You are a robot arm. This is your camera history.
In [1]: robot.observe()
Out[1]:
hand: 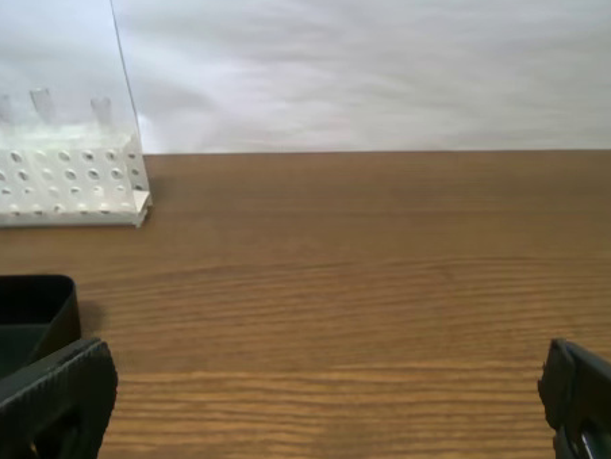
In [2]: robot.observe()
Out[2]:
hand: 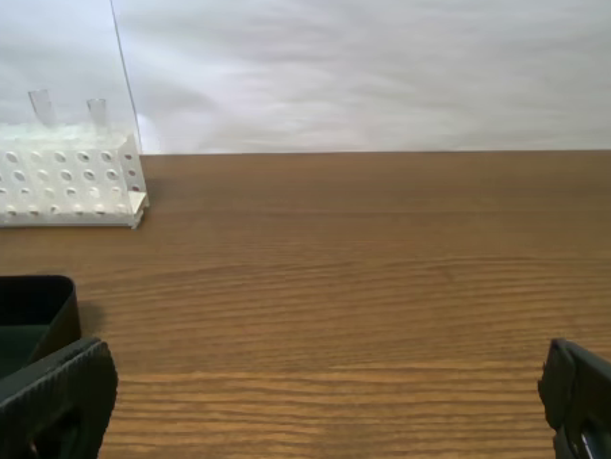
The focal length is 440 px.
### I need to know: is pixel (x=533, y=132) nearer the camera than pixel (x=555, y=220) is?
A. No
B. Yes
A

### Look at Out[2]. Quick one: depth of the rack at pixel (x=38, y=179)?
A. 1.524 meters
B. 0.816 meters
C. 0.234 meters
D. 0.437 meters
D

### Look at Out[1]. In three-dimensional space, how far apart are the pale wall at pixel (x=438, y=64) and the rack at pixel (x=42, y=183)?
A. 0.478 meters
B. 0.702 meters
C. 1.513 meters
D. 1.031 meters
A

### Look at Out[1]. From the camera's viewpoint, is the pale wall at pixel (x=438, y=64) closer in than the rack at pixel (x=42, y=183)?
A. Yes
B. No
B

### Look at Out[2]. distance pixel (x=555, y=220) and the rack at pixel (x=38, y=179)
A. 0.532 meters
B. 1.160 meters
A

